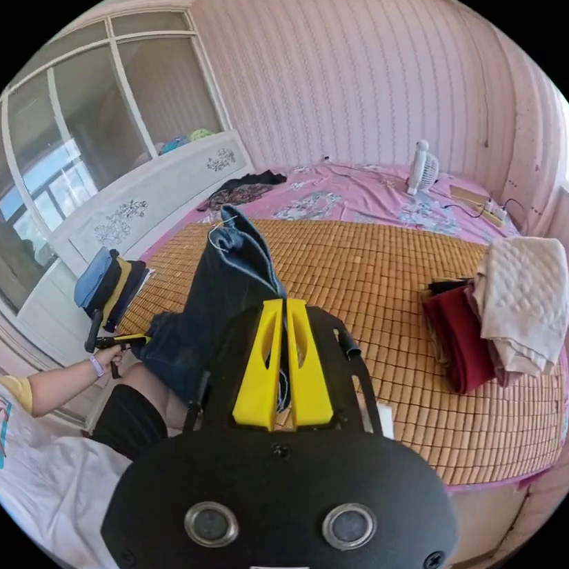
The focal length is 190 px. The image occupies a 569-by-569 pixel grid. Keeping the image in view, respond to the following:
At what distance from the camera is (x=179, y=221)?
4.633 feet

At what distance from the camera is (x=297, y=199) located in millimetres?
1181

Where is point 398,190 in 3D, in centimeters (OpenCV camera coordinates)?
(71.7, -60.8, 103.3)

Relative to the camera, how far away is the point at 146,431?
336 millimetres

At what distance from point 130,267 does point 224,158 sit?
154.0 centimetres

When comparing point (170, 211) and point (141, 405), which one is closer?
point (141, 405)

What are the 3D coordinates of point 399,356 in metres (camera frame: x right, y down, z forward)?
(0.281, 0.170, 0.400)

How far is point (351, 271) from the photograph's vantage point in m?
0.636

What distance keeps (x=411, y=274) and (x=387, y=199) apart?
0.620 metres

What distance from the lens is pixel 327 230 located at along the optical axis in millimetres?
840

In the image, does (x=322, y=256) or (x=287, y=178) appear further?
(x=287, y=178)

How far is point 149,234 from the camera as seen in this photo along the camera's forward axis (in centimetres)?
121.7

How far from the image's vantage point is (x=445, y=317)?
35.4 centimetres

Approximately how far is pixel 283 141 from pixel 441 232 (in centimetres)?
179.8

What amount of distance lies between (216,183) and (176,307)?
4.885 feet

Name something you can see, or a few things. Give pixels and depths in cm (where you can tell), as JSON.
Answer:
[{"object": "jeans", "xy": [230, 285]}, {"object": "small fan", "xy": [421, 165], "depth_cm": 81.1}, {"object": "dark garment", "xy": [241, 189], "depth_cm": 140.4}]

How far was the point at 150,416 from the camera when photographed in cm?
38.8

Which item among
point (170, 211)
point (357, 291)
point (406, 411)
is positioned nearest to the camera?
point (406, 411)
